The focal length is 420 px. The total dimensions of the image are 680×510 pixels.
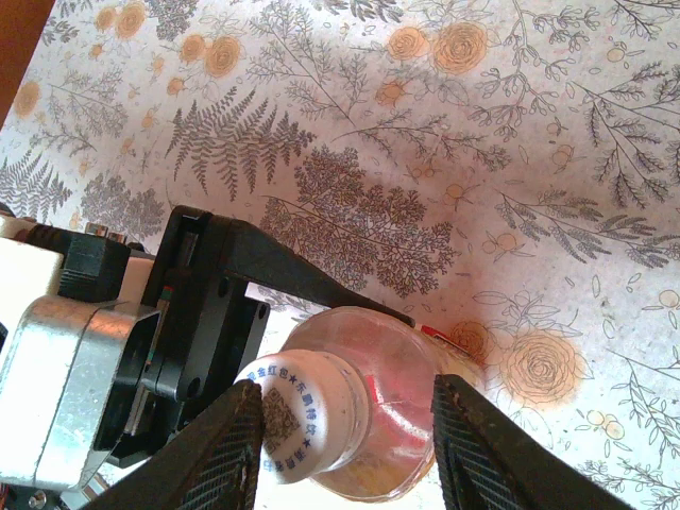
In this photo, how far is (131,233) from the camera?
0.391 meters

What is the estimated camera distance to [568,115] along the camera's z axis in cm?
25.5

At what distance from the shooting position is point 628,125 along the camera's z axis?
241mm

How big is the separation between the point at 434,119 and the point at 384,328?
0.637 feet

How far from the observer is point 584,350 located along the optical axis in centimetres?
23.4

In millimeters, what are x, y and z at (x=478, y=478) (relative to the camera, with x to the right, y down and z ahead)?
(23, 37, 68)

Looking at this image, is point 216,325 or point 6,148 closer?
point 216,325

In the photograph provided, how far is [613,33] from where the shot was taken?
252mm

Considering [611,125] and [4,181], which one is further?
[4,181]

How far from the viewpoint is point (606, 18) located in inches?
10.03

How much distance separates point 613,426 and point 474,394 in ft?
0.660

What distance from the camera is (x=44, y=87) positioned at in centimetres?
48.3

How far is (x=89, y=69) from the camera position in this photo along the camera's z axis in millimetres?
453

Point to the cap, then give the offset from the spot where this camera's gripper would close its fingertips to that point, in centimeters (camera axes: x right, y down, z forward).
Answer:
(303, 415), offset (-1.1, 0.4, -0.1)

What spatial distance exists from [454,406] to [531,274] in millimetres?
197

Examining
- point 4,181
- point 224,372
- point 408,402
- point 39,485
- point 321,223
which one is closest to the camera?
point 39,485

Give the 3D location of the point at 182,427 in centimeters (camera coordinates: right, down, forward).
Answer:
(-6.1, 6.5, 15.8)

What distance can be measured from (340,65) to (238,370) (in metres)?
0.248
